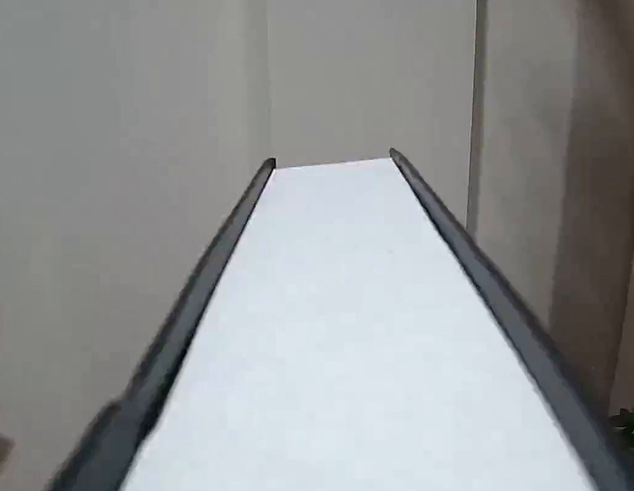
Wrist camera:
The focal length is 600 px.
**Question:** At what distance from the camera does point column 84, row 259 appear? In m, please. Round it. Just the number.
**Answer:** 1.43

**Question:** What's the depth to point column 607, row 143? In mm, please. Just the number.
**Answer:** 1803

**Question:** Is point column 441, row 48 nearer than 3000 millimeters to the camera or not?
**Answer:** yes

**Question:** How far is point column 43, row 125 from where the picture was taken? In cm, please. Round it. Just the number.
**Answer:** 133

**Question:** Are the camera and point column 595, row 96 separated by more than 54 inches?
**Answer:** yes

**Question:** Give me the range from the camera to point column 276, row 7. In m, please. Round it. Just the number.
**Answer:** 1.23

